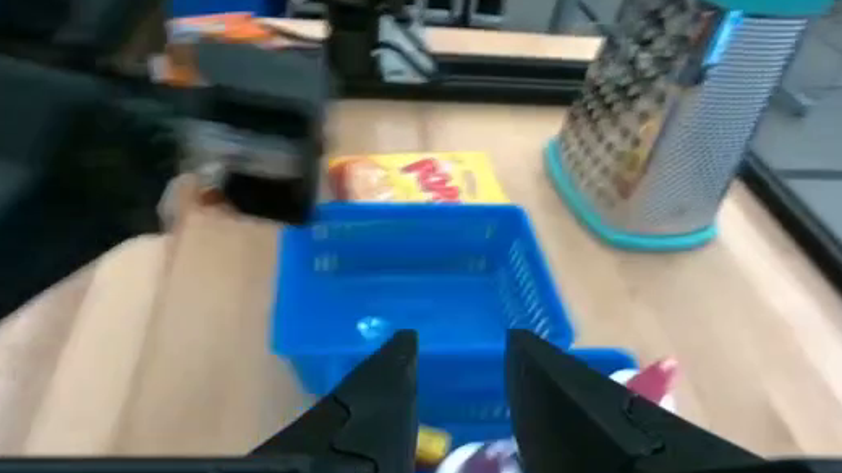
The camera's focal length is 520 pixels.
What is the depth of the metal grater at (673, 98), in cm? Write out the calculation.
Real size: about 16.2 cm
Edges: (613, 231), (715, 7)
Apparent size = sqrt((715 - 613)^2 + (231 - 7)^2) = 246 px
Depth = focal length * real size / apparent size = 520 * 16.2 / 246 = 34.2 cm
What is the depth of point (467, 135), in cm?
50.0
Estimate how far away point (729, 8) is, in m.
0.300
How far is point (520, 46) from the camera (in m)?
0.632
